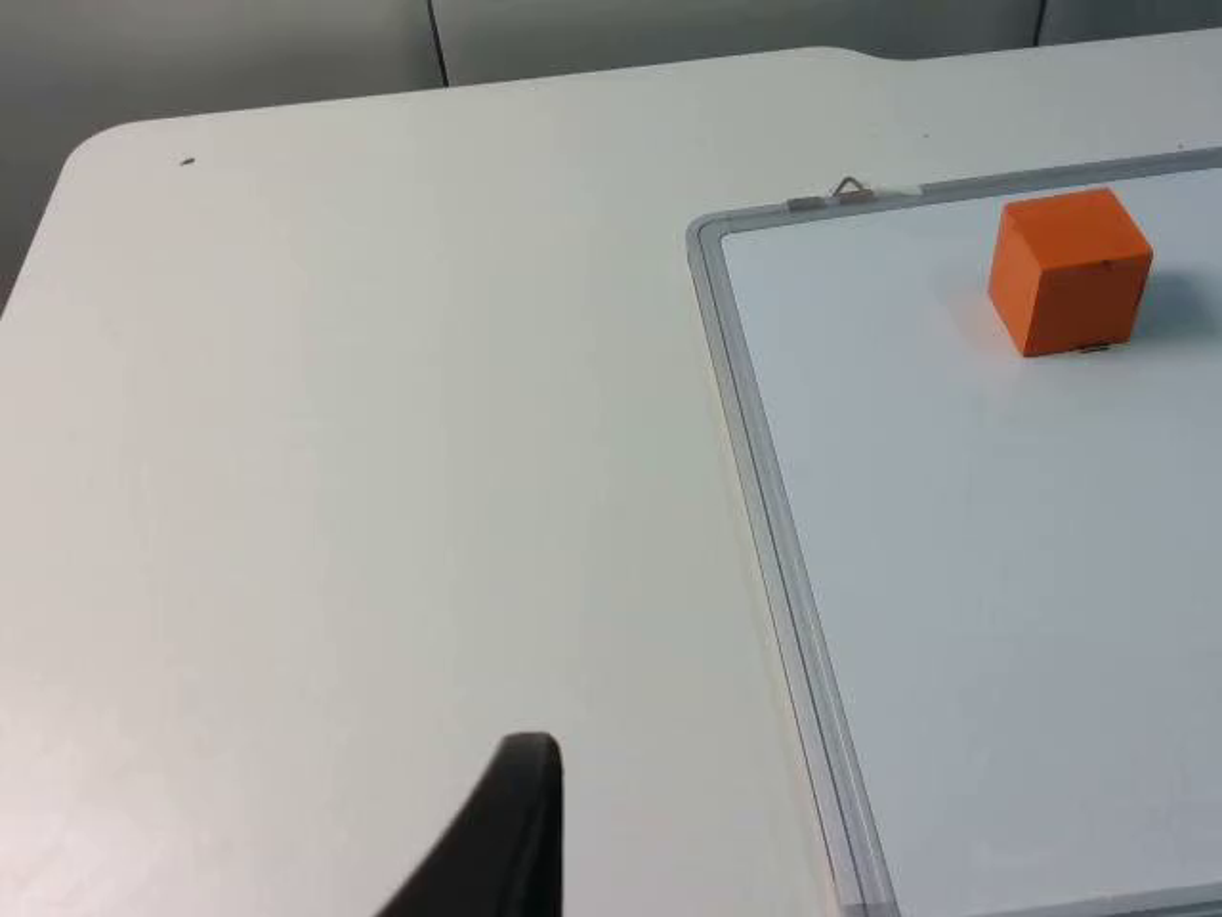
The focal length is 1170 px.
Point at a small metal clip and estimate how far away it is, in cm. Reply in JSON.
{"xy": [850, 191], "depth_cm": 63.6}
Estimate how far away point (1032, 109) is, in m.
0.680
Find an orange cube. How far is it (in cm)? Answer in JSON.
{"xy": [1068, 274], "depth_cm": 50.0}
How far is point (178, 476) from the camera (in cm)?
53.5
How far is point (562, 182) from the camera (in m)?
0.668
